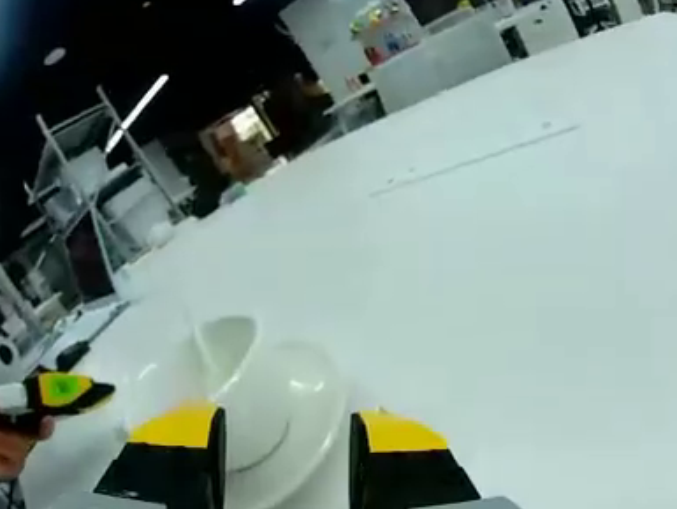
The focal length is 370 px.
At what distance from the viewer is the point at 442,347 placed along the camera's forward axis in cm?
21.0

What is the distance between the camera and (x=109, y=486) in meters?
0.055

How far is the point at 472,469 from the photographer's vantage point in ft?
0.443

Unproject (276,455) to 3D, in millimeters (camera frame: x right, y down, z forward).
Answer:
(-33, 119, 195)

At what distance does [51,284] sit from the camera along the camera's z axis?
467.2 centimetres

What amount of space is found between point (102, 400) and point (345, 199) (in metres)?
0.436

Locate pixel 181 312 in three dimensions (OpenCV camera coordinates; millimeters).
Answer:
(-231, 89, 515)

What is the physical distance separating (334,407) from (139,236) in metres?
2.636

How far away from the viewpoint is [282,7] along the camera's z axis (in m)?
4.761

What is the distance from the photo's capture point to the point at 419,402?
7.27 inches

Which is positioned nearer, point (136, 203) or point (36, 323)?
point (36, 323)

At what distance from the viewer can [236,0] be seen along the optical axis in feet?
11.532

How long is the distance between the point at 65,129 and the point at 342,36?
409.0 cm

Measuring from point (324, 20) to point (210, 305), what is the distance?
551.6cm

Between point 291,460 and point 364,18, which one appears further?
point 364,18

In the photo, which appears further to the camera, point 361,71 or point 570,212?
point 361,71

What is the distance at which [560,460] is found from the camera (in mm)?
114

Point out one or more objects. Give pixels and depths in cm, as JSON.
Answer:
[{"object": "cup", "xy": [227, 349], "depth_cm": 21.0}, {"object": "bare tabletop", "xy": [595, 217], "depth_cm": 21.8}]
